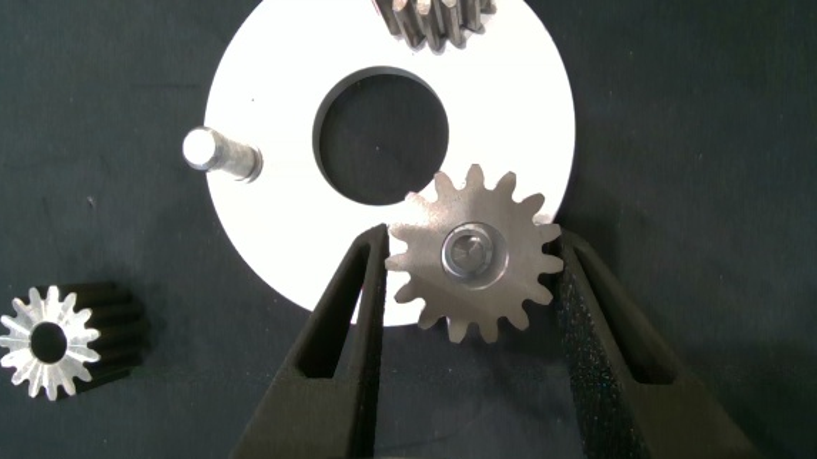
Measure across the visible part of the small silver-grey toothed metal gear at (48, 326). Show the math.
Physical size ≈ 3.8 cm
Opposite edges: (48, 290), (48, 395)
Size in pixels = 395 - 290 = 105 px
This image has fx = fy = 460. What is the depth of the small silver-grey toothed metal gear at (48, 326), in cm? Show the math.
Depth = focal length * physical size / size in pixels = 460 * 3.8 / 105 = 16.6 cm
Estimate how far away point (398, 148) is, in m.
0.173
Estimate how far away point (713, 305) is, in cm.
16.3
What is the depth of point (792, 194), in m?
0.159
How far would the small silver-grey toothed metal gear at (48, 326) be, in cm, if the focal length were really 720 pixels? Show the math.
Depth = focal length * physical size / size in pixels = 720 * 3.8 / 105 = 26.1 cm
